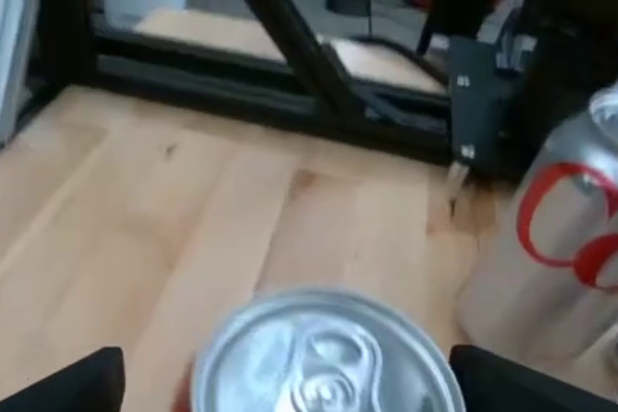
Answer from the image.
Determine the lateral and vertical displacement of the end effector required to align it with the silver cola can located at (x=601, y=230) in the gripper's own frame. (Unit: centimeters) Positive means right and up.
12.0, 0.9
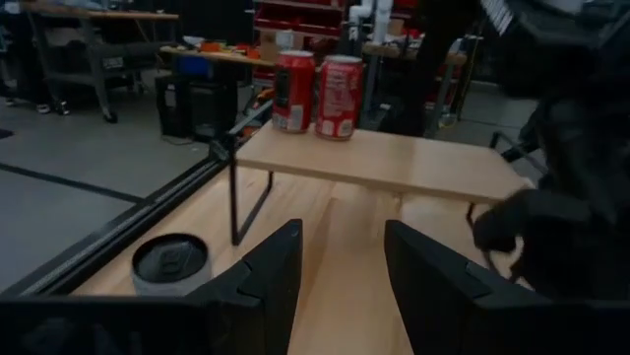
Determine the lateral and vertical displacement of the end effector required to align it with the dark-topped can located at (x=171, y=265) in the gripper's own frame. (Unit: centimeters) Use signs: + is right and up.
-11.6, -8.1
